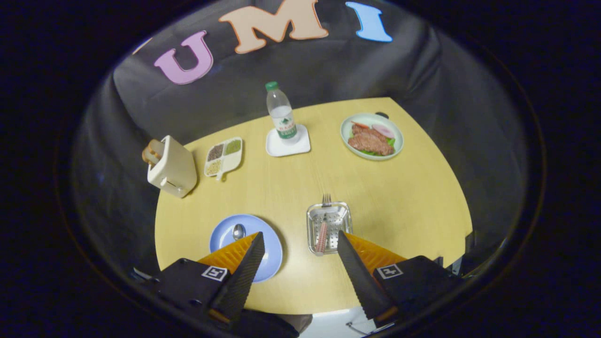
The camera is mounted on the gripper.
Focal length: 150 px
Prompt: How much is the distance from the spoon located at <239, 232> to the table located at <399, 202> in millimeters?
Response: 415

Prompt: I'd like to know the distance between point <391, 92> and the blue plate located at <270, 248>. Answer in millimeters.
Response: 876

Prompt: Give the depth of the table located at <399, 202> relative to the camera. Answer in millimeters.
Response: 330

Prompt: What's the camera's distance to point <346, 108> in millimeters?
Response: 569

